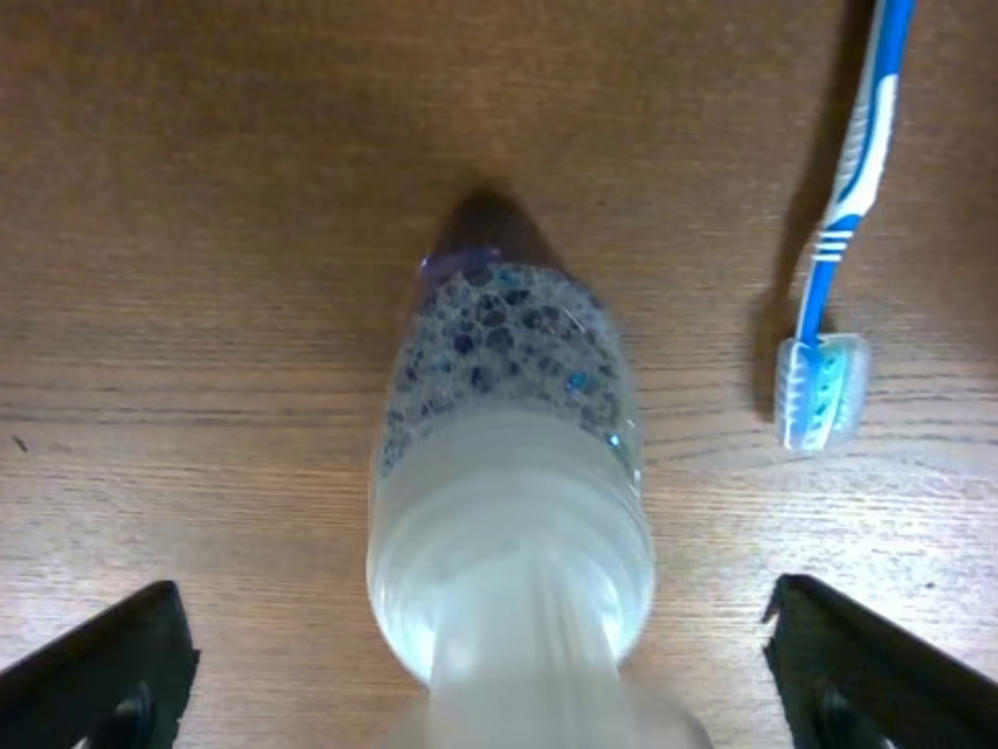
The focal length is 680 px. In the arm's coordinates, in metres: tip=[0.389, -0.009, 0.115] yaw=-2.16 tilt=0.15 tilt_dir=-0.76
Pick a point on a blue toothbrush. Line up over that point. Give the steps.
Blue toothbrush: pixel (822, 360)
Going straight down, the gripper lands at: (476, 361)
Error right in the image ≈ 0.104 m
Error up in the image ≈ 0.005 m
Image right, in the arm's axes = (cos(yaw), sin(yaw)) = (cos(-2.16), sin(-2.16)) = (-0.556, -0.831)
Image up, in the arm's axes = (-sin(yaw), cos(yaw)) = (0.831, -0.556)
Move = error right × image right + error up × image up = 0.104 × (-0.556, -0.831) + 0.005 × (0.831, -0.556) = (-0.054, -0.089) m
New position = tip + move = (0.389, -0.009) + (-0.054, -0.089) = (0.335, -0.098) m
Length of the move = √((-0.054)² + (-0.089)²) = 0.104 m
Already lined up (within 0.02 m)? 0.104 ≥ 0.02, so no
